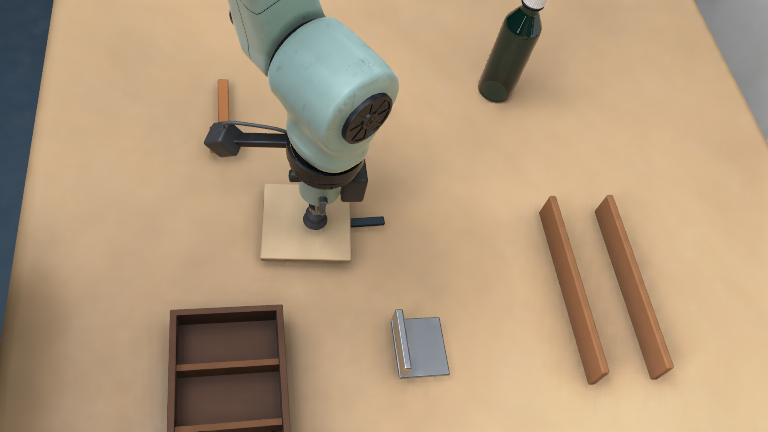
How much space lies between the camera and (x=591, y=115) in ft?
2.92

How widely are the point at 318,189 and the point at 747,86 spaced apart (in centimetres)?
159.1

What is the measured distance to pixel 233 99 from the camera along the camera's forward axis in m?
0.81

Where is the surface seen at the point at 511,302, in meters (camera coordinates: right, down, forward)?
(0.131, 0.089, 0.728)

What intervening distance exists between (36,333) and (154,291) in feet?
0.35

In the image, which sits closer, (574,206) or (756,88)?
(574,206)

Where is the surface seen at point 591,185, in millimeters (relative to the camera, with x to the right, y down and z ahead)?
(243, -36, 830)

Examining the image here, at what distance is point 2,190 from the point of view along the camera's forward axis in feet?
5.20

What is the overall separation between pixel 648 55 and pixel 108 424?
0.81m

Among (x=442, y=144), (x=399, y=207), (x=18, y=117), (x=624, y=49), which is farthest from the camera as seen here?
(x=18, y=117)

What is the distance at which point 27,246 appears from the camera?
0.67m

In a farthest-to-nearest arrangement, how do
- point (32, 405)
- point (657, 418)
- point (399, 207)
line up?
point (399, 207), point (657, 418), point (32, 405)

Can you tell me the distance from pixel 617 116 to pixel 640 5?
234mm

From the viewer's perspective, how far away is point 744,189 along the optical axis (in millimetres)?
868

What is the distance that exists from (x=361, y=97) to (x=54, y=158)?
383 millimetres

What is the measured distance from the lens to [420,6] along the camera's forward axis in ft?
3.10

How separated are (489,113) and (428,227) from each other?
7.48 inches

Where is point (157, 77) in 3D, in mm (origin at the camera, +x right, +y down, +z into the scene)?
(-257, -157, 806)

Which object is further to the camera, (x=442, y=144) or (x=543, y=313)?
(x=442, y=144)

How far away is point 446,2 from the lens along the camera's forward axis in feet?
3.15

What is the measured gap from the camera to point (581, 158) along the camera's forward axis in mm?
850

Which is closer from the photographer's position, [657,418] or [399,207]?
[657,418]

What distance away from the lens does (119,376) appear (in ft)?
2.04
